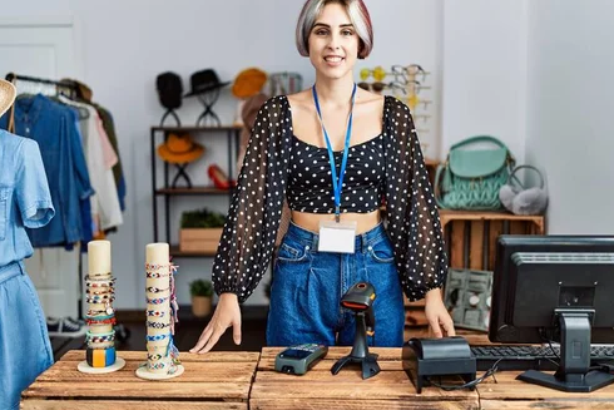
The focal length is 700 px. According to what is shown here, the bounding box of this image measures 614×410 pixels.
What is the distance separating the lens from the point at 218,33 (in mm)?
5609

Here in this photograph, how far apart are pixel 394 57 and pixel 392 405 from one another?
2.99 metres

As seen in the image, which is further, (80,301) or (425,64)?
(80,301)

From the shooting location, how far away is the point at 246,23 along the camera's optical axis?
5.60 m

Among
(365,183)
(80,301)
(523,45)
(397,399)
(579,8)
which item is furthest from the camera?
(80,301)

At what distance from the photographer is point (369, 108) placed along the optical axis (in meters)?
2.00

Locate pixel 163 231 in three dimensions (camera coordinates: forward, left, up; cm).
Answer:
(580, 119, -22)

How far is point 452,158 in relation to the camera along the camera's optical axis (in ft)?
12.4

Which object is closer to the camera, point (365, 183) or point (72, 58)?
point (365, 183)

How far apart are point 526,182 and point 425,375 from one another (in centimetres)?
252

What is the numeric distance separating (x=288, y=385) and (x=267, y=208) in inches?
21.6

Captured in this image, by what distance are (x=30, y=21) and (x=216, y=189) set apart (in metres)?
2.01

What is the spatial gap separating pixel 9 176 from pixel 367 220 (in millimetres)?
979

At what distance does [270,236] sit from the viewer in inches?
77.5

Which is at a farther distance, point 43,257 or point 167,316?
point 43,257

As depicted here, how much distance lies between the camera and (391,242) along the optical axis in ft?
6.66

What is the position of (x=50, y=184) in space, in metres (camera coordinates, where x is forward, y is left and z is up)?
(4.41, 1.61, 0.13)

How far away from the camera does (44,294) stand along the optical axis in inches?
225

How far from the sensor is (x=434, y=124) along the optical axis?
161 inches

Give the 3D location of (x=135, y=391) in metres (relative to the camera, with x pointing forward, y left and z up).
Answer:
(1.55, 0.38, -0.41)

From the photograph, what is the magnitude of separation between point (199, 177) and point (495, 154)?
2.74 metres

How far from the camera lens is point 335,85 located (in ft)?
6.44

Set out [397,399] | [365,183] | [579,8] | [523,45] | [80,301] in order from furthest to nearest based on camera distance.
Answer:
[80,301], [523,45], [579,8], [365,183], [397,399]
